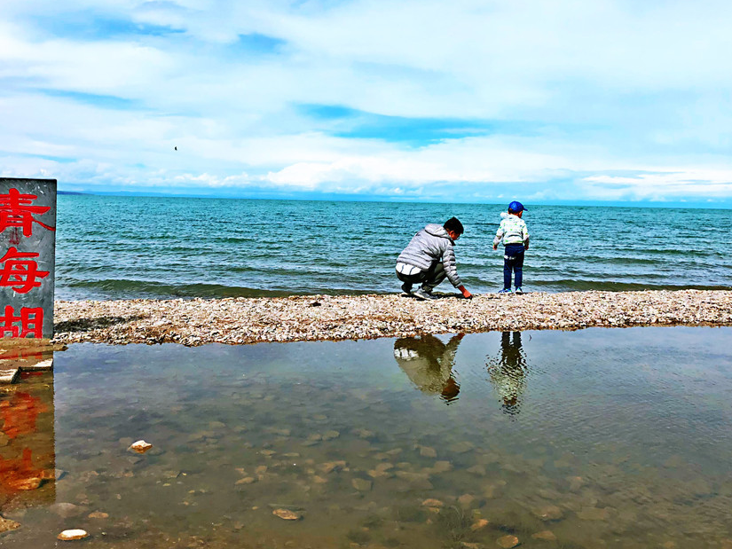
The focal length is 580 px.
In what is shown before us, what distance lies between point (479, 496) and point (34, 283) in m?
8.30

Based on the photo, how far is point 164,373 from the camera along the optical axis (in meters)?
8.70

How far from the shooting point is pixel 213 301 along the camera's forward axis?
15.0 meters

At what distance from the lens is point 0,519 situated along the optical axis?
464cm

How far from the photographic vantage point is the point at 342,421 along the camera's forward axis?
7040mm

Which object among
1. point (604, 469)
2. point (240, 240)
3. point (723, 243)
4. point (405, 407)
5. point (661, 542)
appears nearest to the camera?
point (661, 542)

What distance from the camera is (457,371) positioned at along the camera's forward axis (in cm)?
958

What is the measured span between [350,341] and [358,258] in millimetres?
17328

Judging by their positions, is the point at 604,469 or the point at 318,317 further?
the point at 318,317

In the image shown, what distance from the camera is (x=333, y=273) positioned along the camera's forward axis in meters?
23.0

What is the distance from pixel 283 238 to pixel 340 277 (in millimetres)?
18293

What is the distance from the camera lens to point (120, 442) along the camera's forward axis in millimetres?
6171

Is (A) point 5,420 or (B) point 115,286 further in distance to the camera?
(B) point 115,286

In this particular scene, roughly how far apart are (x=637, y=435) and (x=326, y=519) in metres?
4.00

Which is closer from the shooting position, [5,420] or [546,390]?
[5,420]

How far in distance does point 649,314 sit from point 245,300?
1006 cm

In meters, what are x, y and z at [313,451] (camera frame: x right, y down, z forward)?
(-0.56, 1.85, 6.17)

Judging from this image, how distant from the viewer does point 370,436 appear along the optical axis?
6.61m

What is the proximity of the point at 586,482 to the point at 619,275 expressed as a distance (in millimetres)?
21109

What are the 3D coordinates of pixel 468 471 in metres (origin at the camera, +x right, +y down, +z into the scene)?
(0.98, 1.92, 5.90)

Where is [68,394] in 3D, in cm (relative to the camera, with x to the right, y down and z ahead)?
(-401, 162, 766)

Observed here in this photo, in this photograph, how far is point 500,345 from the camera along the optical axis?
1144cm

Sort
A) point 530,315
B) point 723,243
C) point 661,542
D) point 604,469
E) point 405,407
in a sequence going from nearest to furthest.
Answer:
1. point 661,542
2. point 604,469
3. point 405,407
4. point 530,315
5. point 723,243
